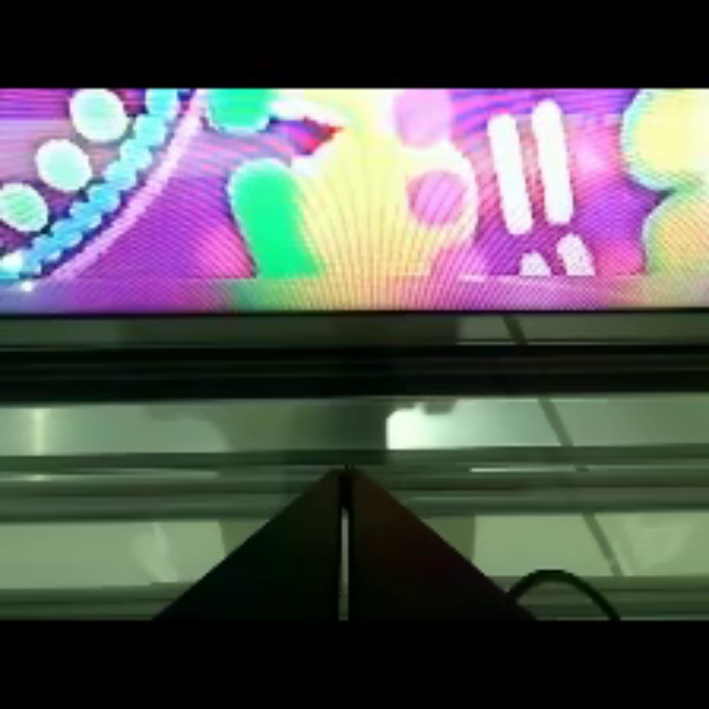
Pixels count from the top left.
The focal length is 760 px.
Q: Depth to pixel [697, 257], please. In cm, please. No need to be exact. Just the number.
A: 25
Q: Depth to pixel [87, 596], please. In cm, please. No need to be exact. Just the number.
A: 33
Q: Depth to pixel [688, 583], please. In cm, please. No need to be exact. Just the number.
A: 32
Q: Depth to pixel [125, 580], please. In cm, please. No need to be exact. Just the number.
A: 33
